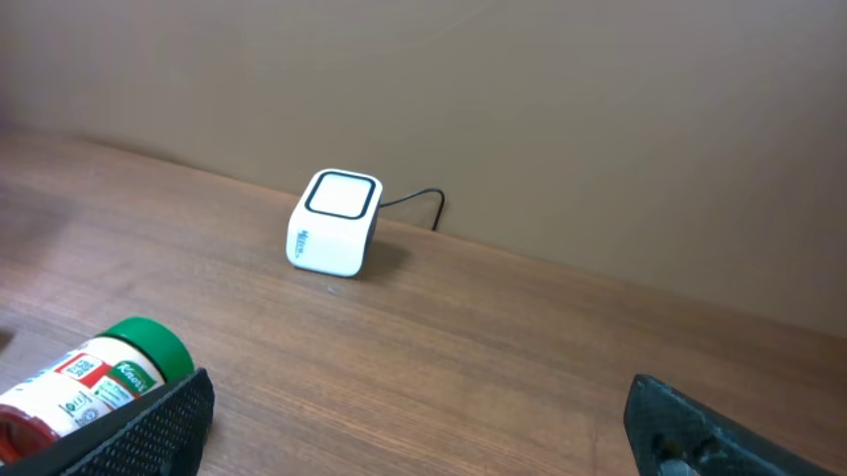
Query: Numbering the items starting from the image's left edge, which gets number 1, the white barcode scanner or the jar?
a. the white barcode scanner
b. the jar
Result: b.
Query: Suppose the jar is slid to the right in the camera's view while the gripper stays still. Relative to the gripper, is the jar moving toward it or away from it?
a. away from it
b. toward it
Result: b.
Query: Which horizontal direction in the image must a gripper holding the white barcode scanner go to deliver it to the green lid, right or left?
a. right
b. left
Result: b.
